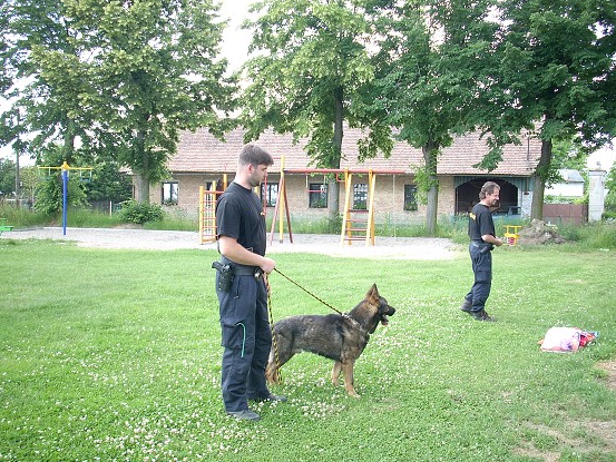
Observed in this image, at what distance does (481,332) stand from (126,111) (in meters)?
27.1

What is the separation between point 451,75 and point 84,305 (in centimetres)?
1891

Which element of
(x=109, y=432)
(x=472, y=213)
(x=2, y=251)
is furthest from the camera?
(x=2, y=251)

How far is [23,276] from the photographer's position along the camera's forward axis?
12.7 metres

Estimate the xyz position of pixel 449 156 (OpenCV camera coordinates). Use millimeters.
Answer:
(8785, -4633, 36014)

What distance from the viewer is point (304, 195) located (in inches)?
1519

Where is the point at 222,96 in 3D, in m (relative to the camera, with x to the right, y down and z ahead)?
(-4.83, -7.60, 32.82)

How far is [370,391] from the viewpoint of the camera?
19.0 feet

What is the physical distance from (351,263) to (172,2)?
2274 centimetres

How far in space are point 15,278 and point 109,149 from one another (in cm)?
2236

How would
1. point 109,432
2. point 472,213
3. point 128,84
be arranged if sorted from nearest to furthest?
point 109,432
point 472,213
point 128,84

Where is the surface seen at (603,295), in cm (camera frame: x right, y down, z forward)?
(570, 125, 1115)

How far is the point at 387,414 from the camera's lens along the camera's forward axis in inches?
203

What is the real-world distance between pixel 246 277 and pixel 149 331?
11.7ft

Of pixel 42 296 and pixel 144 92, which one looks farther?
pixel 144 92

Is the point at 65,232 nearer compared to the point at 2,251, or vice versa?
the point at 2,251

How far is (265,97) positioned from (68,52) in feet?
39.2

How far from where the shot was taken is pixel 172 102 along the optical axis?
30608mm

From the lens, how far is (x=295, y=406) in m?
5.35

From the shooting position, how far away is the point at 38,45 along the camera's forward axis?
30.1 m

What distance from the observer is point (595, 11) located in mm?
21844

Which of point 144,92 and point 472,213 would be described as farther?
point 144,92

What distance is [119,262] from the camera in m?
15.7
